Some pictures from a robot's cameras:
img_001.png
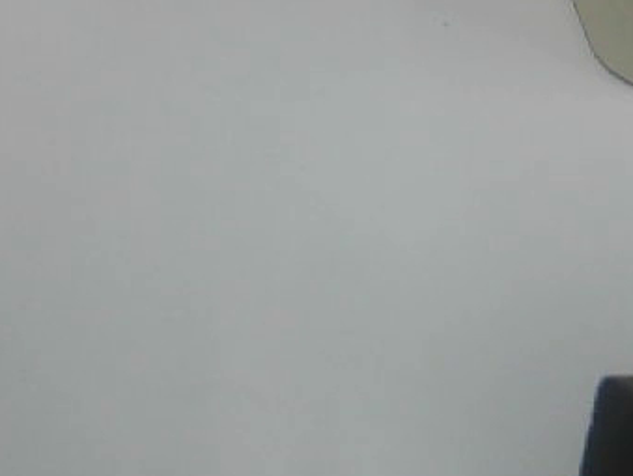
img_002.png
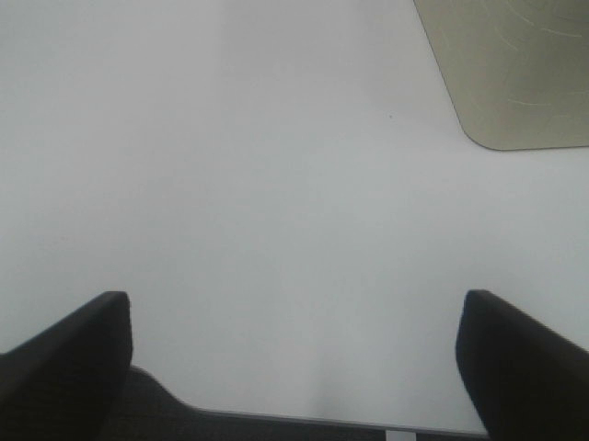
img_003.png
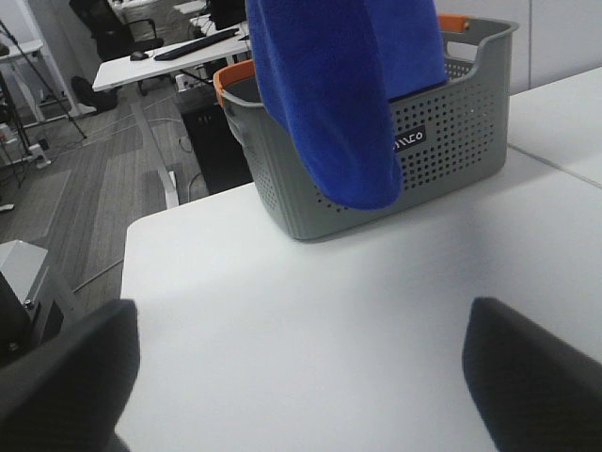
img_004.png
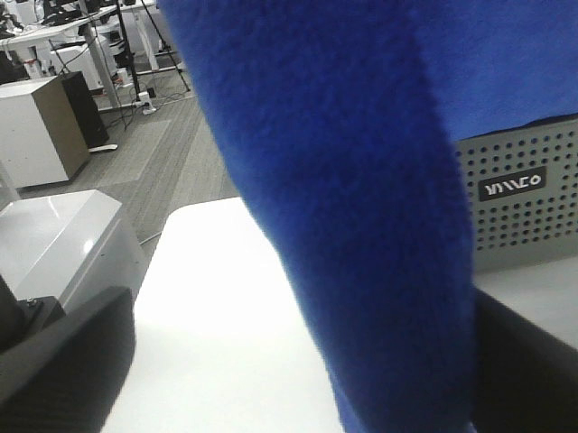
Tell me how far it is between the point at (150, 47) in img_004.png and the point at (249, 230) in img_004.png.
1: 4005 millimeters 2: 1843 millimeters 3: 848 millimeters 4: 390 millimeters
1
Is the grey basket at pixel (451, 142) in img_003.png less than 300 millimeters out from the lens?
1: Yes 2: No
2
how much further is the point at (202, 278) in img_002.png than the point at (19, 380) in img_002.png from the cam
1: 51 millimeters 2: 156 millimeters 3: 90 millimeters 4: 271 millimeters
4
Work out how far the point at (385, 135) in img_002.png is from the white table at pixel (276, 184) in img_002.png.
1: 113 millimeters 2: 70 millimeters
1
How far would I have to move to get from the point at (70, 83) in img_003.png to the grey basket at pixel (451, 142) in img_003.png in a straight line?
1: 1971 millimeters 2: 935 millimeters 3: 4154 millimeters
3
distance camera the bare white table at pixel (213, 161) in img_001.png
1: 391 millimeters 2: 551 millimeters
1
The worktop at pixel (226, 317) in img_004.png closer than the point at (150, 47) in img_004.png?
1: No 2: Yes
2
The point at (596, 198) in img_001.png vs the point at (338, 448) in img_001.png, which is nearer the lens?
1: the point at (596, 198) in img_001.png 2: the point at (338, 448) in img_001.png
2
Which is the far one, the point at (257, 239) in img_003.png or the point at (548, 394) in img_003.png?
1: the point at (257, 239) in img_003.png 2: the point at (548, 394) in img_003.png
1
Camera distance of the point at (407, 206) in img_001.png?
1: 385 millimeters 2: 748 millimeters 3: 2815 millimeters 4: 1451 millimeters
1
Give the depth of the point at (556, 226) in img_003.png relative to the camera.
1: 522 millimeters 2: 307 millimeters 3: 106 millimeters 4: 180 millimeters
1
